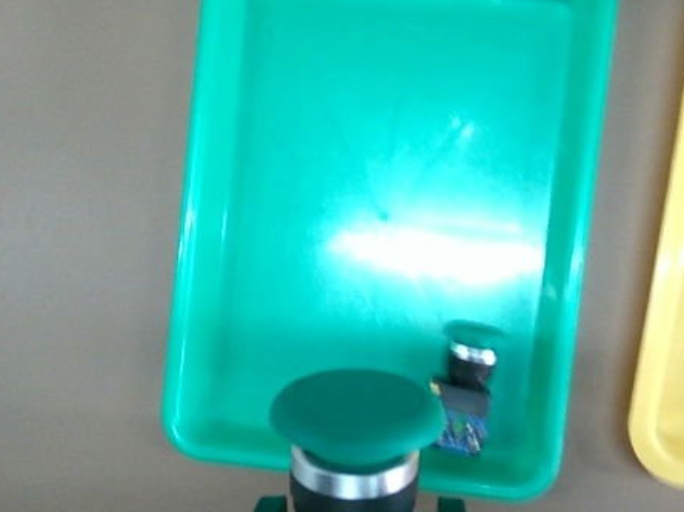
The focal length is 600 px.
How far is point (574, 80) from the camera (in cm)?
37.0
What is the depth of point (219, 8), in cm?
36.6
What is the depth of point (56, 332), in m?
0.405
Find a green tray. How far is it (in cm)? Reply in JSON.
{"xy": [397, 103], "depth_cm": 38.3}
